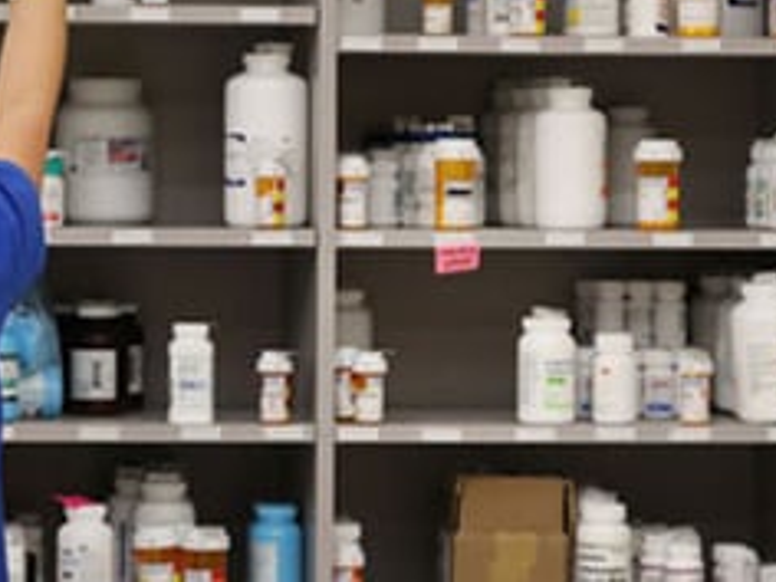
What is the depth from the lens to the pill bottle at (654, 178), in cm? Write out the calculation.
Opposite edges: (657, 138), (657, 230)
Physical size parallel to the image plane ≈ 17.2 cm
Apparent size = 230 - 138 = 92 px
Focal length ≈ 2190 px
Depth = focal length × physical size / apparent size = 2190 × 17.2 / 92 = 409.4 cm
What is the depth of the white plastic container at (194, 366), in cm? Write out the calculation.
Opposite edges: (191, 321), (190, 425)
Physical size parallel to the image plane ≈ 19.1 cm
Apparent size = √((191 - 190)² + (425 - 321)²) = 104 px
Depth = focal length × physical size / apparent size = 2190 × 19.1 / 104 = 402.2 cm
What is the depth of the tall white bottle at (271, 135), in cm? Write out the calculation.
Opposite edges: (265, 42), (265, 225)
Physical size parallel to the image plane ≈ 34.1 cm
Apparent size = 225 - 42 = 183 px
Depth = focal length × physical size / apparent size = 2190 × 34.1 / 183 = 408.1 cm
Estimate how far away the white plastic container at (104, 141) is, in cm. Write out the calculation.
Opposite edges: (104, 77), (104, 224)
Physical size parallel to the image plane ≈ 28.0 cm
Apparent size = 224 - 77 = 147 px
Depth = focal length × physical size / apparent size = 2190 × 28.0 / 147 = 417.1 cm
